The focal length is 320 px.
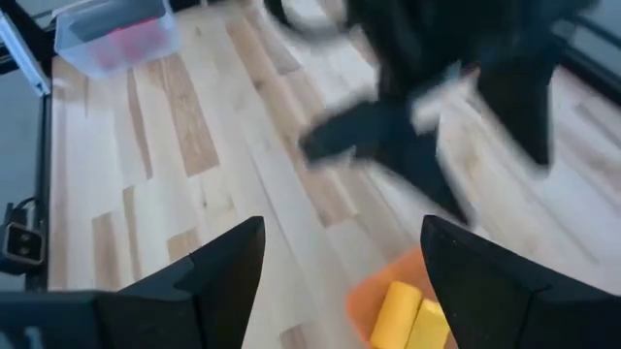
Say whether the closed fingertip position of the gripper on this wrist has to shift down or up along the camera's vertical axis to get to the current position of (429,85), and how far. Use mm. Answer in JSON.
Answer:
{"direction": "up", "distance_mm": 68}

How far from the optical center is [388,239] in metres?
0.35

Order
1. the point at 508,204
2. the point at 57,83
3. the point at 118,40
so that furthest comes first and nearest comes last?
the point at 57,83 > the point at 118,40 > the point at 508,204

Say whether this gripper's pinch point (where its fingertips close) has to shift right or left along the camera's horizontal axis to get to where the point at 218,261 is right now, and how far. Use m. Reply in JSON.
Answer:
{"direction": "left", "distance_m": 0.032}

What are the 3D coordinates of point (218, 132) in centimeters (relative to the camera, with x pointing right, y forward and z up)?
(-13.9, 45.9, 6.5)

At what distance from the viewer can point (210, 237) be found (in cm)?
37.6

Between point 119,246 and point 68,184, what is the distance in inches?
5.68

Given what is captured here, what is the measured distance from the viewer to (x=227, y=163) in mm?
428

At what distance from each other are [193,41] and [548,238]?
0.62 m

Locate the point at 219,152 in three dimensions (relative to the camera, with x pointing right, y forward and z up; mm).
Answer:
(-132, 440, 33)

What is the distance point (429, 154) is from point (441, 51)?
0.05 metres

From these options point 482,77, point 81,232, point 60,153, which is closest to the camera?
point 482,77

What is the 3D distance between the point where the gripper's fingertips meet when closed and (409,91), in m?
0.10

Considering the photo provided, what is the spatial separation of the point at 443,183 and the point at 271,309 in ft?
0.76

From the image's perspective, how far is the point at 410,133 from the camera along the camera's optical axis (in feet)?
0.53

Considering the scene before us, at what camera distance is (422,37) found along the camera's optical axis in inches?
6.42

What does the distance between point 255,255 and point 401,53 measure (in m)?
0.13

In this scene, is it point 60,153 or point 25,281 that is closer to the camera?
point 25,281

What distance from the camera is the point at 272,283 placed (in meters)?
0.34

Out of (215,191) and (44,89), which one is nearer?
(215,191)

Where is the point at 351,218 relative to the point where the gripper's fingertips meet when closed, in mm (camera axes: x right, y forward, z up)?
(33, 259, -30)

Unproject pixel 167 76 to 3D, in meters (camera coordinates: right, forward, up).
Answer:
(-0.251, 0.536, 0.172)

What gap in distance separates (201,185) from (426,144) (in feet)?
1.07

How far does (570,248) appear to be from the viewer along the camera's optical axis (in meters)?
0.33

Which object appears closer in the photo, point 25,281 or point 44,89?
point 25,281

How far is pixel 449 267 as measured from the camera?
0.09 metres

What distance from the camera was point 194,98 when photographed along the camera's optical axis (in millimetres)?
501
